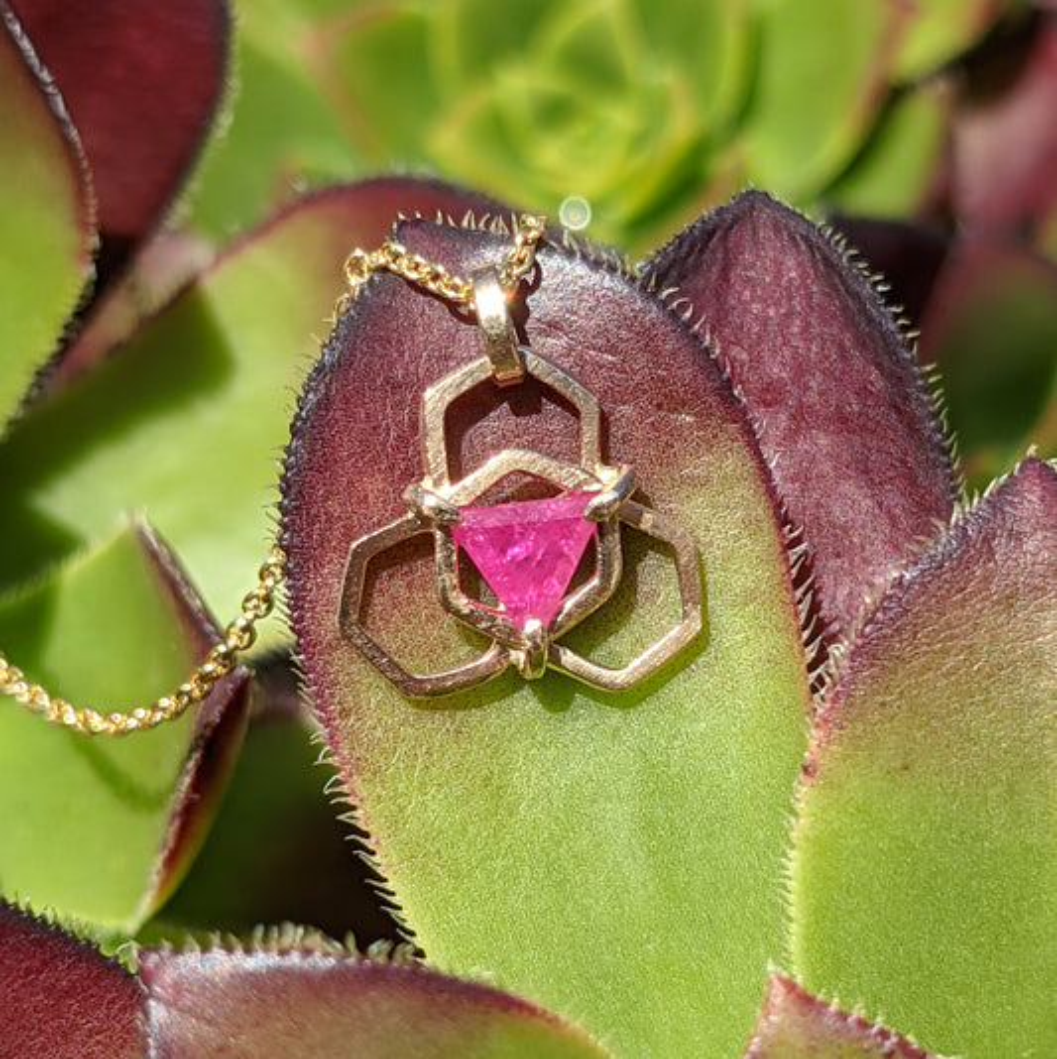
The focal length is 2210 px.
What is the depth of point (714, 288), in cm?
11.8
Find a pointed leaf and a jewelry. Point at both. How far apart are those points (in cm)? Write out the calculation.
Pointed leaf: at (820, 391), depth ≈ 11.6 cm
Jewelry: at (516, 528), depth ≈ 11.8 cm
Gap in the image plane ≈ 1.7 cm
Depth gap = 11.8 - 11.6 = 0.2 cm
Distance = √(gap in the image plane² + depth gap²) = √(1.7² + 0.2²) = 1.7 cm
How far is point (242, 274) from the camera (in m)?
0.14
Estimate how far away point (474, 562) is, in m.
0.12
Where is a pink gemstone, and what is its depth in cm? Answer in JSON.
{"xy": [528, 552], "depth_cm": 11.9}
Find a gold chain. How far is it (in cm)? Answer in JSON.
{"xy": [439, 272], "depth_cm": 11.4}
